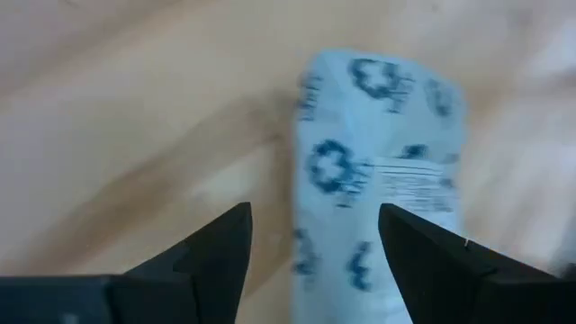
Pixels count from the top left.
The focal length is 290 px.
Q: Sideways, where's the packet at x=378, y=180 compared to the fingertips? Round it.
A: 0.03 m to the right
Q: Along the line the hand is pointing, how far ahead of the fingertips does the packet at x=378, y=180 lie? Round it.
A: approx. 0.03 m
